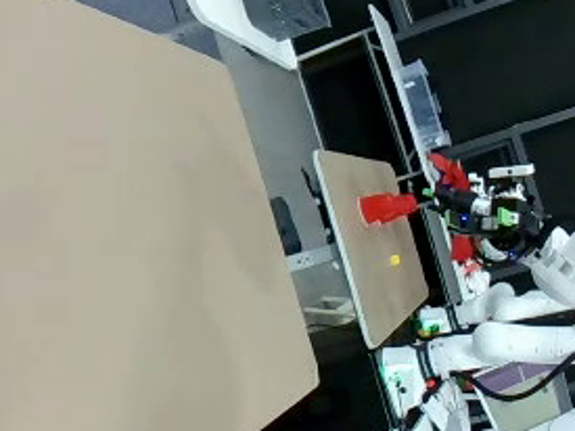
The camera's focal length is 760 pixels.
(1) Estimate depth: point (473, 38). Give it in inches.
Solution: Roughly 174.9 inches.
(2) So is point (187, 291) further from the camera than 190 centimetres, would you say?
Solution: no
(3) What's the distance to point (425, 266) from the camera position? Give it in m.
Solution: Close to 3.476 metres.
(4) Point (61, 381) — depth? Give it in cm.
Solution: It's roughly 65.2 centimetres from the lens.
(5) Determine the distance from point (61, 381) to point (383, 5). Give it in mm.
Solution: That's roughly 4252 millimetres.
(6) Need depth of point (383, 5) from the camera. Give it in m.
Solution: It's 4.566 metres away.
